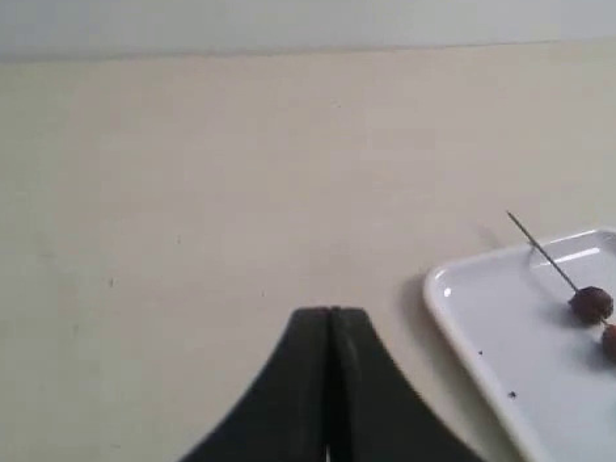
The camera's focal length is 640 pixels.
Operator: i need the depth for the spot at <81, 218>
Report lengths in centimetres. Digits only.
Robot: 45
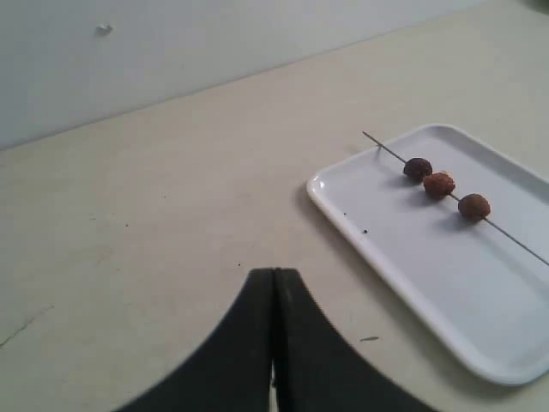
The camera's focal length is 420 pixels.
Operator: i need the depth for the spot at <425, 169>
Report lengths in centimetres. Digits only.
Robot: 43
